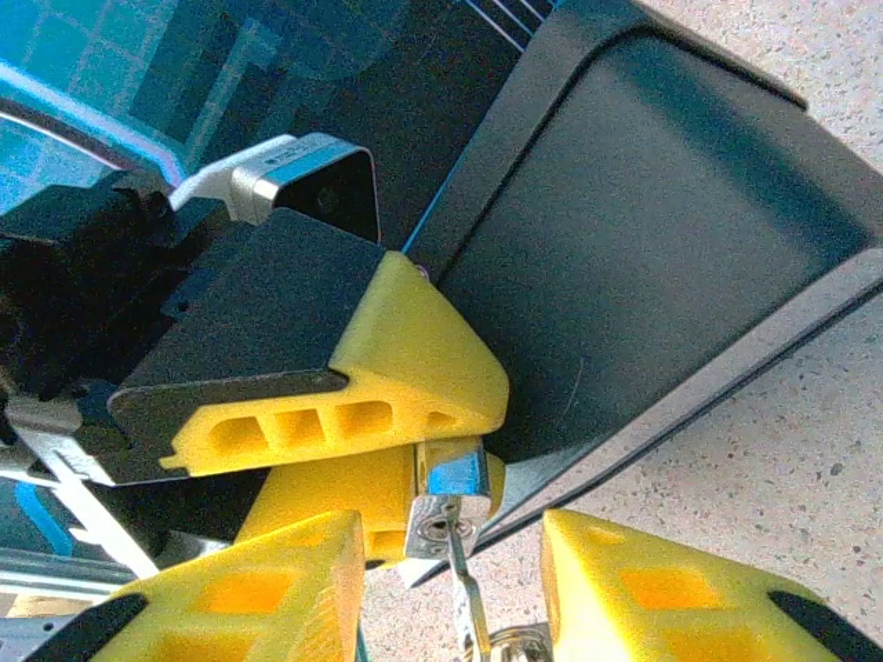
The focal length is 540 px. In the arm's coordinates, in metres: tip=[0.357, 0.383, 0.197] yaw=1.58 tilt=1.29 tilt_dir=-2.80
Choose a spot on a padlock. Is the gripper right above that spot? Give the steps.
Padlock: pixel (450, 486)
Spot straight below the gripper: (848, 652)
Offset right in the picture ≈ -0.006 m
Offset up in the picture ≈ 0.013 m
Picture right, in the arm's axes = (cos(yaw), sin(yaw)) = (cos(1.58), sin(1.58)) = (-0.009, 1.000)
Picture up, in the arm's axes = (-sin(yaw), cos(yaw)) = (-1.000, -0.009)
Move = offset right × picture right + offset up × picture up = -0.006 × (-0.009, 1.000) + 0.013 × (-1.000, -0.009) = (-0.013, -0.006) m
Goal = tip + move = (0.357, 0.383) + (-0.013, -0.006) = (0.344, 0.377) m
Distance to move = √((-0.013)² + (-0.006)²) = 0.014 m
Lined up (within 0.02 m)? 0.014 < 0.02, so yes
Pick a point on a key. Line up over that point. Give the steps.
Key: pixel (467, 593)
Spot straight below the gripper: (848, 652)
Offset right in the picture ≈ -0.013 m
Offset up in the picture ≈ -0.004 m
Picture right, in the arm's axes = (cos(yaw), sin(yaw)) = (cos(1.58), sin(1.58)) = (-0.009, 1.000)
Picture up, in the arm's axes = (-sin(yaw), cos(yaw)) = (-1.000, -0.009)
Move = offset right × picture right + offset up × picture up = -0.013 × (-0.009, 1.000) + (-0.004) × (-1.000, -0.009) = (0.004, -0.013) m
Goal = tip + move = (0.357, 0.383) + (0.004, -0.013) = (0.361, 0.370) m
Distance to move = √(0.004² + (-0.013)²) = 0.014 m
Lined up already (within 0.02 m)? 0.014 < 0.02, so yes
